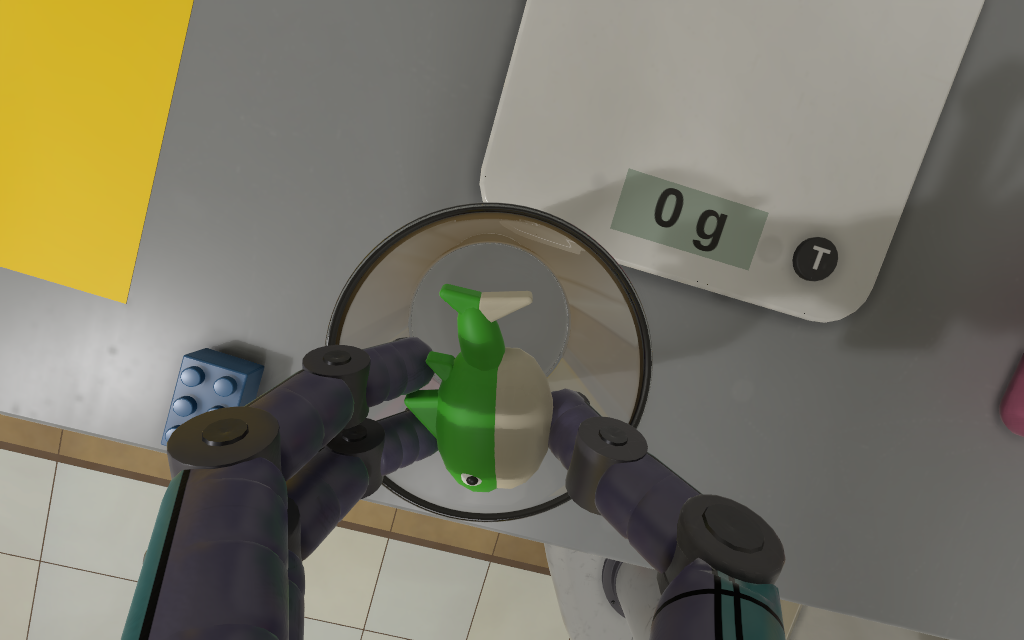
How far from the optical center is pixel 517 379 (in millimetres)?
80

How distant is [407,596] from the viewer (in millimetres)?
1048

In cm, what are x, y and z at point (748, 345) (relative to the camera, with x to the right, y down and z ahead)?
(10.9, 1.2, 20.8)

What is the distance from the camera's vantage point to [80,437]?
0.959 metres

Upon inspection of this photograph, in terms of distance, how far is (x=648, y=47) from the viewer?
171 mm

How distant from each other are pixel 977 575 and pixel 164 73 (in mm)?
443

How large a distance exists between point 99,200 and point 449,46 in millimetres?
156

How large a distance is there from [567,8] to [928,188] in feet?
0.585

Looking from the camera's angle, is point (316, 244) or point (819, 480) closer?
point (316, 244)

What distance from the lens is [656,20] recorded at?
0.557ft

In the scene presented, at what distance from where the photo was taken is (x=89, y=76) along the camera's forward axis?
7.04 inches

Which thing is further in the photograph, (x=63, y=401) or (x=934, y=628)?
(x=934, y=628)

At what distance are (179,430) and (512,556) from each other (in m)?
1.128

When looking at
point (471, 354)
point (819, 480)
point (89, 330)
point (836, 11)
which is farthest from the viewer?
point (819, 480)

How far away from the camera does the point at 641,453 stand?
0.247 feet

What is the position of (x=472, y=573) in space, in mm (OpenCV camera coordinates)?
(-91, 586, 1048)

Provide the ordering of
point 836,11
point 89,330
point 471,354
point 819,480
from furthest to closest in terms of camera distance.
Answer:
1. point 819,480
2. point 89,330
3. point 836,11
4. point 471,354

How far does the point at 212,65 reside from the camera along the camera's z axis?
181 mm

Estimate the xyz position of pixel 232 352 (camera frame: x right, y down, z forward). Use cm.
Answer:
(-12.2, 1.4, 19.7)

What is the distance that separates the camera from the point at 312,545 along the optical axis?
66 millimetres

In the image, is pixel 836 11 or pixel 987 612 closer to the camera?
pixel 836 11

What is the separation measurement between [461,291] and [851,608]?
0.282 metres

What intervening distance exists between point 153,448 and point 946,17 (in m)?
0.371
